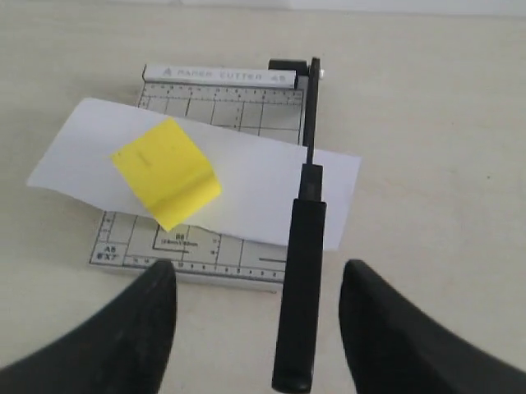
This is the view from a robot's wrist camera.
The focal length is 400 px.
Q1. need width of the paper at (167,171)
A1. approx. 2.4 in

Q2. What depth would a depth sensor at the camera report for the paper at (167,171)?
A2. approx. 12.9 in

